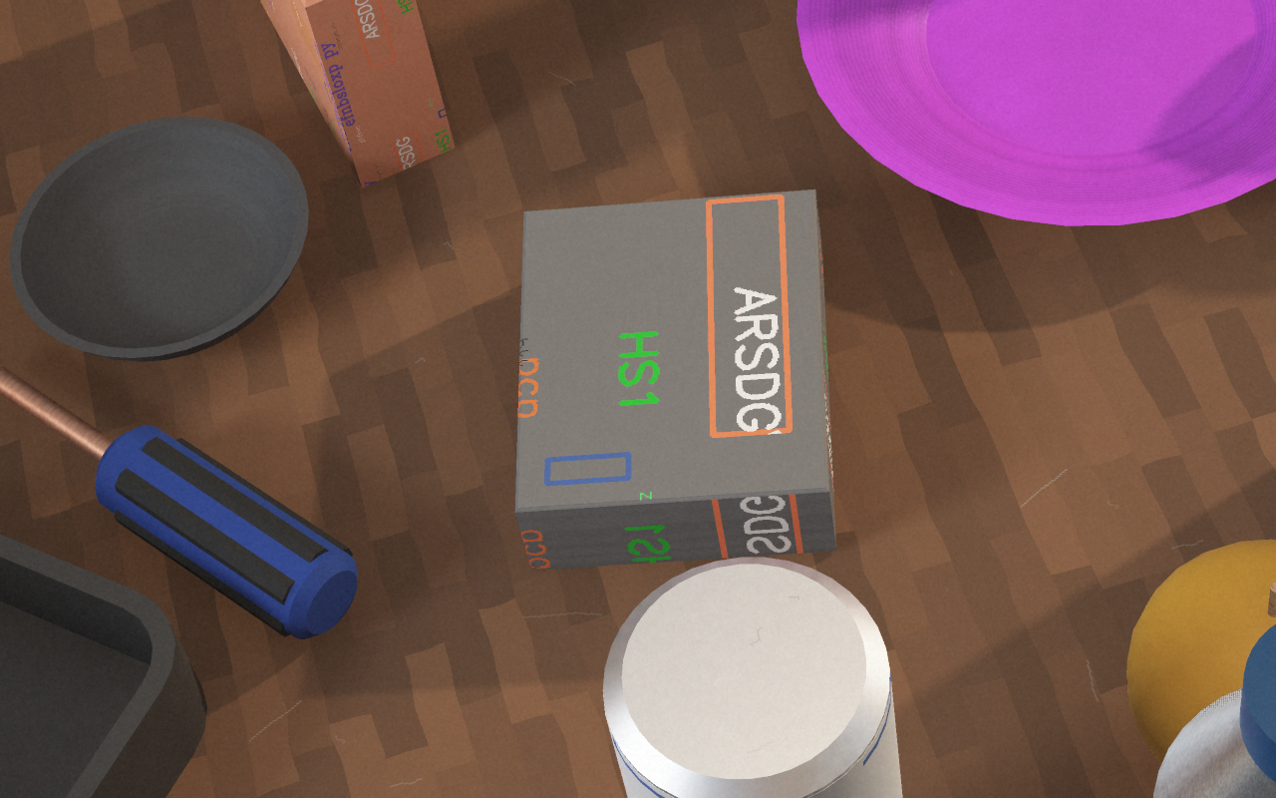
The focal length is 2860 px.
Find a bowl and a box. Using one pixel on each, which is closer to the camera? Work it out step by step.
Bowl: pixel (159, 238), depth ≈ 76.9 cm
Box: pixel (674, 382), depth ≈ 69.2 cm
Comparison: 69.2 < 76.9
Closer to the camera: box
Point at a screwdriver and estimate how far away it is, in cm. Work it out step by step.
Location: (209, 520)
Edges: (141, 537), (199, 450)
Size in the image = sqrt((199 - 141)^2 + (537 - 450)^2) = 105 px
Real size ≈ 2.6 cm
Distance = focal length * real size / size in the image = 2860 * 2.6 / 105 = 70.8 cm
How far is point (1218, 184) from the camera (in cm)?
72.1
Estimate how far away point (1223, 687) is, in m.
0.602
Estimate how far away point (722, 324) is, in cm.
70.0
